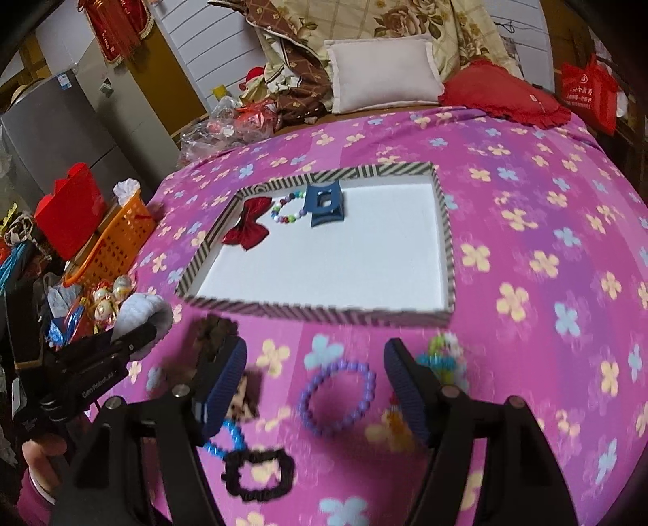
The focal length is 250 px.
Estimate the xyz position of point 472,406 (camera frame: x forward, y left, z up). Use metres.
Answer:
(0.061, -0.053, -0.043)

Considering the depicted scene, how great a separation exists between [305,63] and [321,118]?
0.809 ft

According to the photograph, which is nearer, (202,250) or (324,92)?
(202,250)

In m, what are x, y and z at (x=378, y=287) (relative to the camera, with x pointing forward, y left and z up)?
(0.244, -0.066, -0.010)

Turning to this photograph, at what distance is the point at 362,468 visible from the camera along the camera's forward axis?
14.8 cm

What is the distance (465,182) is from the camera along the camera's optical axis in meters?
0.291

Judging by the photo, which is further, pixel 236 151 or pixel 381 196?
pixel 236 151

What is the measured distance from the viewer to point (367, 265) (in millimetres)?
265

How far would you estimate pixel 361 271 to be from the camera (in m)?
0.262

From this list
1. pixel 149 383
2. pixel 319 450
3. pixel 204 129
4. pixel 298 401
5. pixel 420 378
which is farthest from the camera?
pixel 204 129

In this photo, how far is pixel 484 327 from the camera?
0.587ft

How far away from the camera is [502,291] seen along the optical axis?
189 millimetres

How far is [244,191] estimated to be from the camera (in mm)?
414

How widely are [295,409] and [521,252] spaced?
0.285m

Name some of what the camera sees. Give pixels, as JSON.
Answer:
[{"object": "purple bead bracelet", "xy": [335, 398]}]

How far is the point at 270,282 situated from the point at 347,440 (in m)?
0.198

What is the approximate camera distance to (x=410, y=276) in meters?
0.237

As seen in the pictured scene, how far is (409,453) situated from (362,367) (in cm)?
8.5
